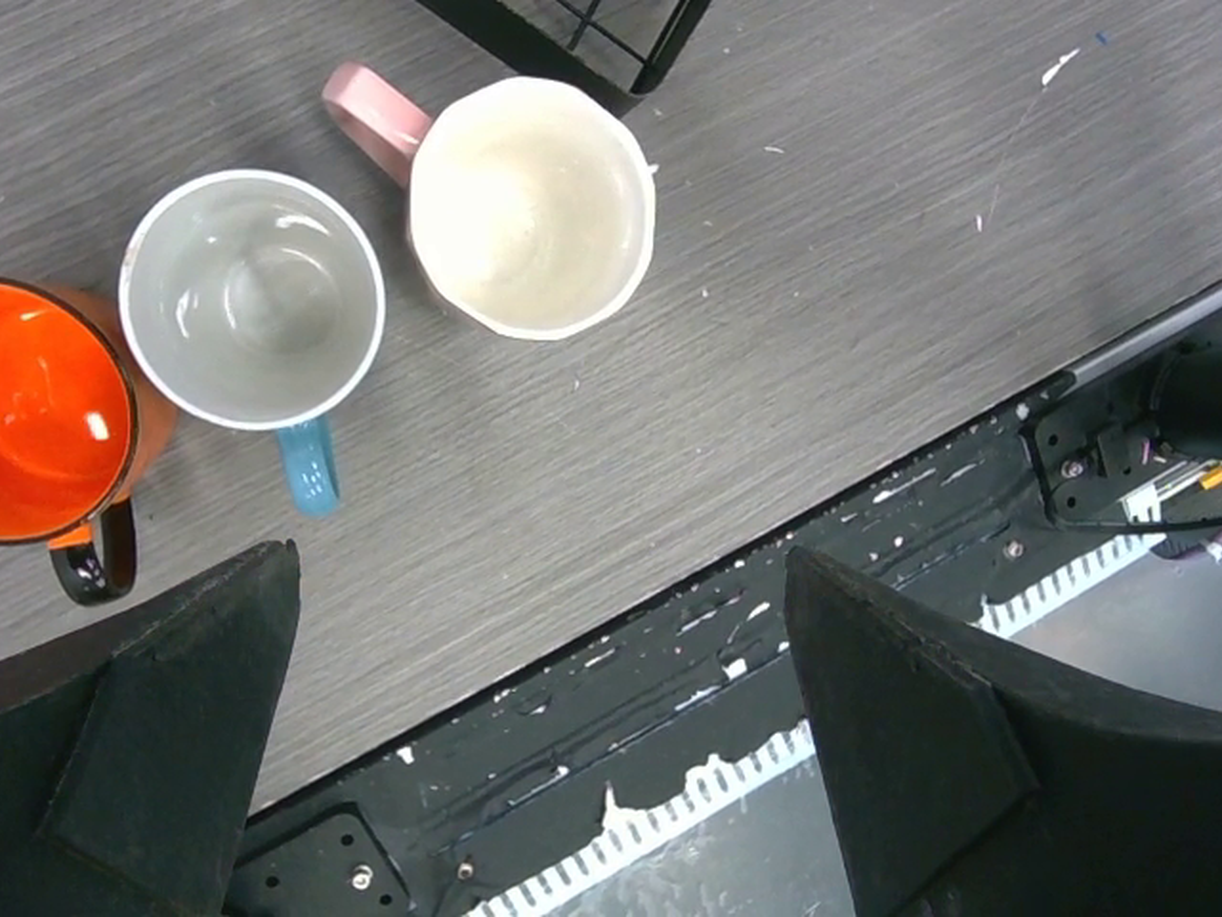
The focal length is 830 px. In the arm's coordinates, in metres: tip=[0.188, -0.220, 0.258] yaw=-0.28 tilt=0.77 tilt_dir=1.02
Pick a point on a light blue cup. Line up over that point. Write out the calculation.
Light blue cup: at (252, 287)
Where the gripper would land: (418, 435)
Error right in the image ≈ -0.070 m
Error up in the image ≈ 0.065 m
Image right, in the arm's axes = (cos(yaw), sin(yaw)) = (cos(-0.28), sin(-0.28)) = (0.961, -0.276)
Image up, in the arm's axes = (-sin(yaw), cos(yaw)) = (0.276, 0.961)
Move = error right × image right + error up × image up = -0.070 × (0.961, -0.276) + 0.065 × (0.276, 0.961) = (-0.049, 0.082) m
New position = tip + move = (0.188, -0.220) + (-0.049, 0.082) = (0.139, -0.138) m
Distance to move = √((-0.049)² + 0.082²) = 0.096 m
Lined up before moving (within 0.02 m)? 0.096 ≥ 0.02, so no
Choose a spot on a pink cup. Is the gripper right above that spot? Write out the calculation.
Pink cup: at (522, 172)
Where the gripper would land: (418, 435)
Error right in the image ≈ 0.030 m
Error up in the image ≈ 0.100 m
Image right, in the arm's axes = (cos(yaw), sin(yaw)) = (cos(-0.28), sin(-0.28)) = (0.961, -0.276)
Image up, in the arm's axes = (-sin(yaw), cos(yaw)) = (0.276, 0.961)
Move = error right × image right + error up × image up = 0.030 × (0.961, -0.276) + 0.100 × (0.276, 0.961) = (0.056, 0.088) m
New position = tip + move = (0.188, -0.220) + (0.056, 0.088) = (0.244, -0.132) m
Distance to move = √(0.056² + 0.088²) = 0.104 m
Lined up (within 0.02 m)? 0.104 ≥ 0.02, so no
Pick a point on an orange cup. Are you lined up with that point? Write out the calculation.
Orange cup: at (4, 415)
Where the gripper would land: (418, 435)
Error right in the image ≈ -0.170 m
Error up in the image ≈ 0.013 m
Image right, in the arm's axes = (cos(yaw), sin(yaw)) = (cos(-0.28), sin(-0.28)) = (0.961, -0.276)
Image up, in the arm's axes = (-sin(yaw), cos(yaw)) = (0.276, 0.961)
Move = error right × image right + error up × image up = -0.170 × (0.961, -0.276) + 0.013 × (0.276, 0.961) = (-0.160, 0.059) m
New position = tip + move = (0.188, -0.220) + (-0.160, 0.059) = (0.028, -0.161) m
Distance to move = √((-0.160)² + 0.059²) = 0.171 m
Lined up (within 0.02 m)? 0.171 ≥ 0.02, so no
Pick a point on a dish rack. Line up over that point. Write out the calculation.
Dish rack: at (602, 46)
Where the gripper would land: (418, 435)
Error right in the image ≈ 0.080 m
Error up in the image ≈ 0.169 m
Image right, in the arm's axes = (cos(yaw), sin(yaw)) = (cos(-0.28), sin(-0.28)) = (0.961, -0.276)
Image up, in the arm's axes = (-sin(yaw), cos(yaw)) = (0.276, 0.961)
Move = error right × image right + error up × image up = 0.080 × (0.961, -0.276) + 0.169 × (0.276, 0.961) = (0.124, 0.140) m
New position = tip + move = (0.188, -0.220) + (0.124, 0.140) = (0.312, -0.080) m
Distance to move = √(0.124² + 0.140²) = 0.187 m
Lined up before moving (within 0.02 m)? 0.187 ≥ 0.02, so no
